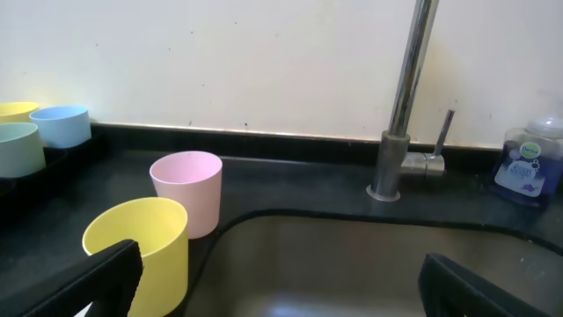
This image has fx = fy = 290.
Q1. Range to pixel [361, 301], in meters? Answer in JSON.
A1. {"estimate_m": 0.294}

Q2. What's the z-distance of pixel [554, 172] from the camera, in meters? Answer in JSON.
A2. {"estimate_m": 0.413}

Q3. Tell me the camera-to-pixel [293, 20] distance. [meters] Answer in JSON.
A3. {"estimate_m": 0.426}

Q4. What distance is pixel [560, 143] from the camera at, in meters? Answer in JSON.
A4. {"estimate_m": 0.400}

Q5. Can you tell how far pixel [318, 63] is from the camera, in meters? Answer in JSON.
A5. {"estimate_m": 0.451}

